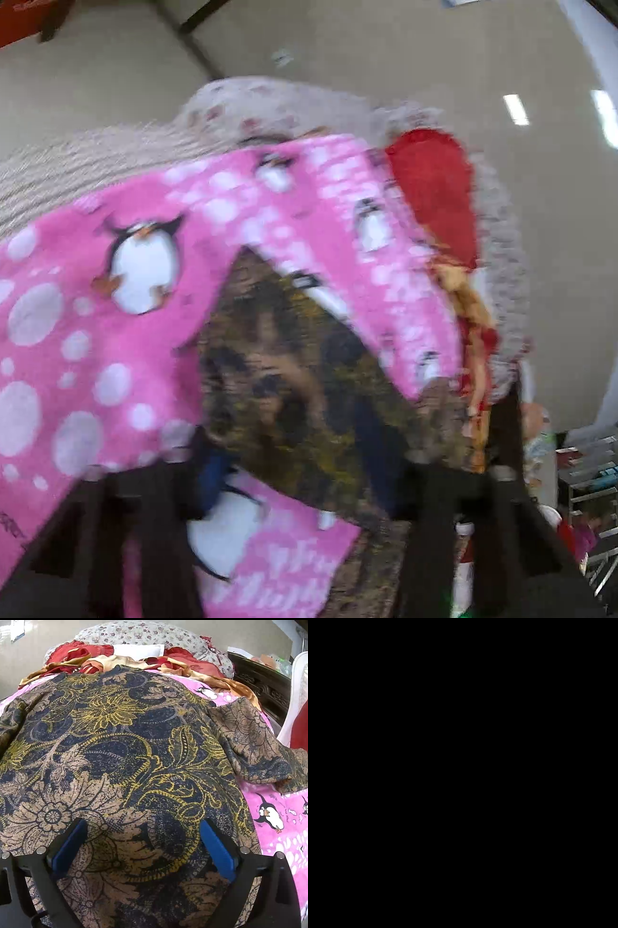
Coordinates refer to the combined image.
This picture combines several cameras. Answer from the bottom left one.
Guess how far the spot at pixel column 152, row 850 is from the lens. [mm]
The camera is 92 mm from the spot at pixel column 152, row 850.
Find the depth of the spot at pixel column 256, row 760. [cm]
16.1 cm or so.
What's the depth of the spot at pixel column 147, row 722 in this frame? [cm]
It's roughly 17.1 cm from the lens.
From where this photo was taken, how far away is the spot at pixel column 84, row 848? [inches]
3.4 in from the camera.
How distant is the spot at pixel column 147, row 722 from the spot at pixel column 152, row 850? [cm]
I'd say 14.2 cm.
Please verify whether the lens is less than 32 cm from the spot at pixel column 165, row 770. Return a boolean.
True
